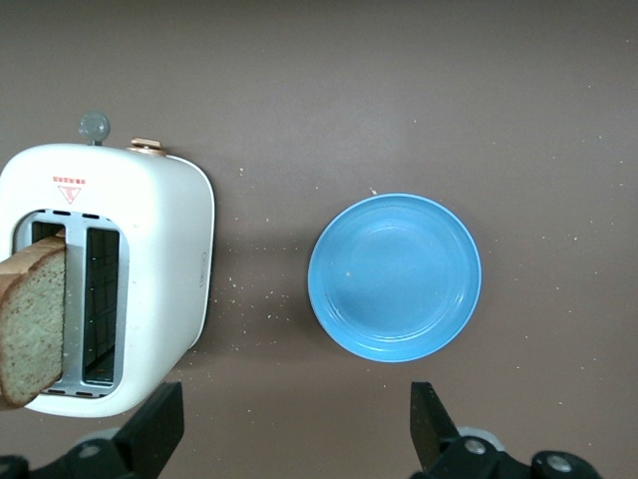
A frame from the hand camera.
the bread slice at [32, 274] left/right of gripper - Left
the toaster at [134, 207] position wrt fingertips - 5.2 inches left, 3.1 inches up and 5.2 inches forward
lateral and vertical TCP move to the blue plate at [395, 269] - 3.8 inches right and 0.2 inches up
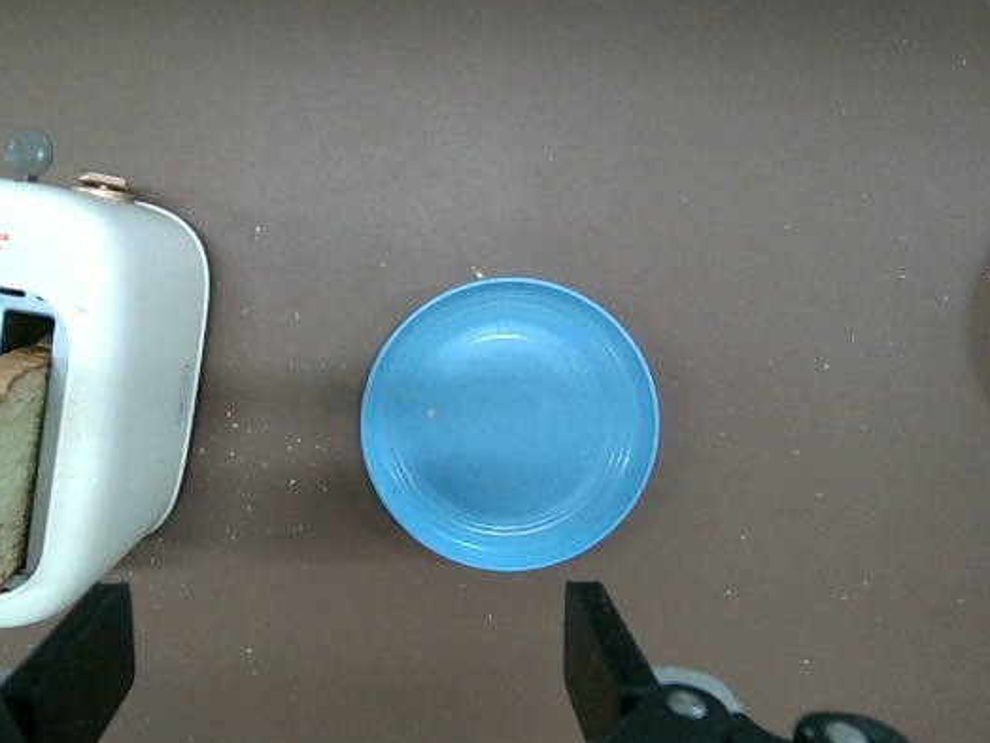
the blue plate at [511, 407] left/right of gripper - Right
the toaster position wrt fingertips - 5.4 inches left, 2.8 inches up and 7.4 inches forward
